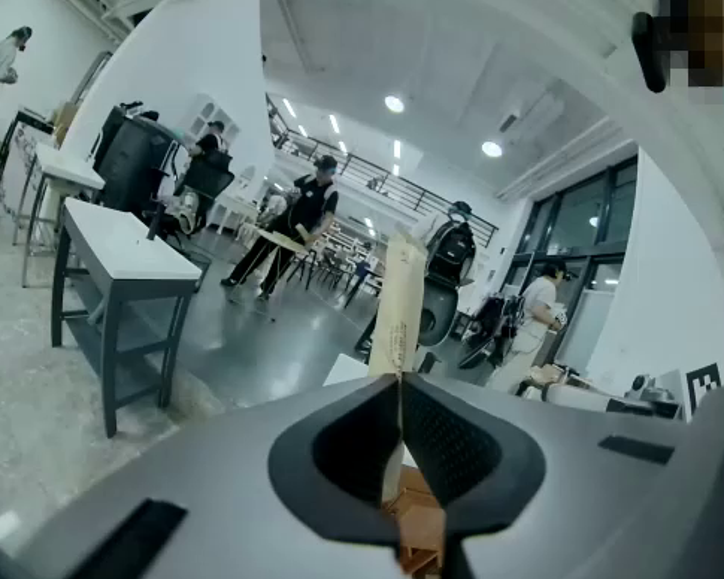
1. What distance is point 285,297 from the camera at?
About 2.865 m.
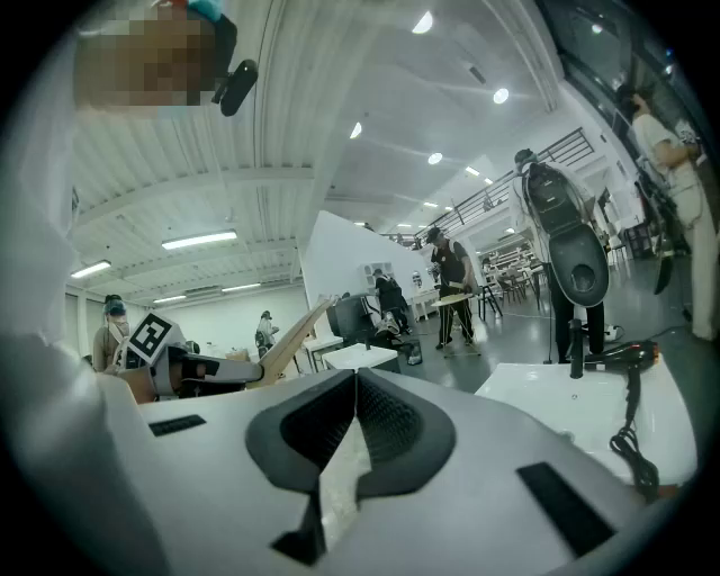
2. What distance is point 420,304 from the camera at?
About 4.949 m.
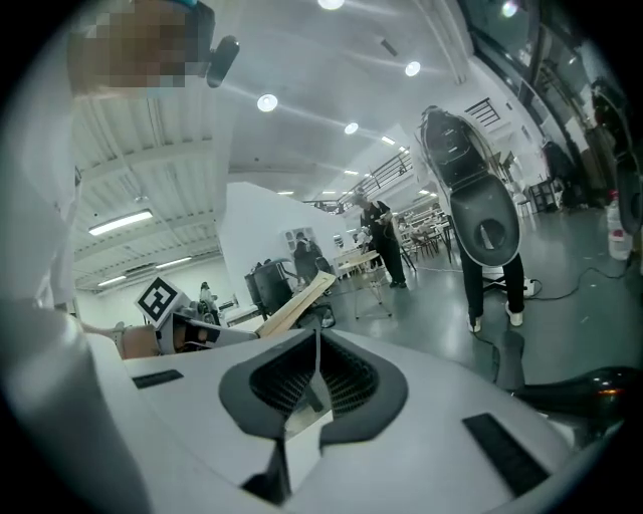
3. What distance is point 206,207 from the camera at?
About 2.682 m.
